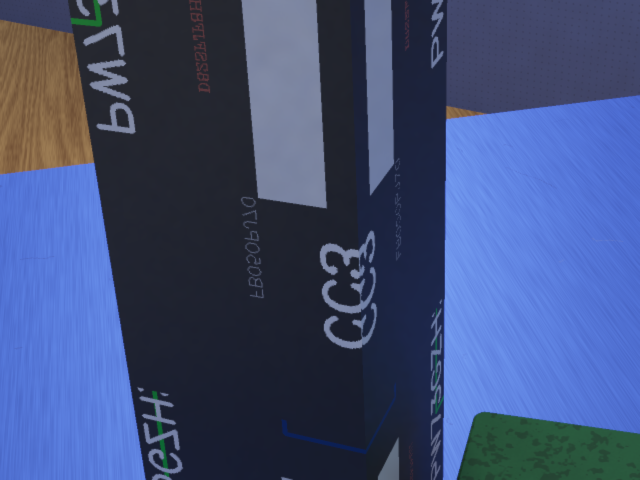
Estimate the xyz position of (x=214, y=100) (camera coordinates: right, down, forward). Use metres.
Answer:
(-0.023, -0.031, 0.259)

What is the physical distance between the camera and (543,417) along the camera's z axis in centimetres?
41.0

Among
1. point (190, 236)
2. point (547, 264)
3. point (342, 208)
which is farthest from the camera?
point (547, 264)

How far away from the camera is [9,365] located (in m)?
0.452

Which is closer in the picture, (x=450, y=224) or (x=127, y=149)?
(x=127, y=149)

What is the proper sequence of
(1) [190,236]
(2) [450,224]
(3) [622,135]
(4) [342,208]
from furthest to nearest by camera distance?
(3) [622,135]
(2) [450,224]
(1) [190,236]
(4) [342,208]

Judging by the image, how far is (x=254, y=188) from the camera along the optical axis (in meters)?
0.267

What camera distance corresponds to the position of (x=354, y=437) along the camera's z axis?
29.3cm

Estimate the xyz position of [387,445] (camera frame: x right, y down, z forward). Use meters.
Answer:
(0.018, 0.055, 0.313)

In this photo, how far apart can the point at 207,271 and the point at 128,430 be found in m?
0.149

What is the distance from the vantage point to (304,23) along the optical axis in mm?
241

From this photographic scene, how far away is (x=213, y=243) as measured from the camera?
0.279m

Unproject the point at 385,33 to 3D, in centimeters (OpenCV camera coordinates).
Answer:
(1.5, -4.6, 25.9)

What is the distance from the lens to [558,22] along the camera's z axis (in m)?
2.451

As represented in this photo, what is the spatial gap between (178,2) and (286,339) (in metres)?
0.086

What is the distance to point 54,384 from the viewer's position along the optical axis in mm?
440

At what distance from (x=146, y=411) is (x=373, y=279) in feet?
0.266

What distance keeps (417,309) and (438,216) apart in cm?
2.7

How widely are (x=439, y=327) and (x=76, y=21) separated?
0.145m

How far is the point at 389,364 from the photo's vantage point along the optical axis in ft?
0.992

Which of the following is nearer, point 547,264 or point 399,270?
point 399,270

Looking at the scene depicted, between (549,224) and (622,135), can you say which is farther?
(622,135)

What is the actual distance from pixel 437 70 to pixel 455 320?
0.180 m
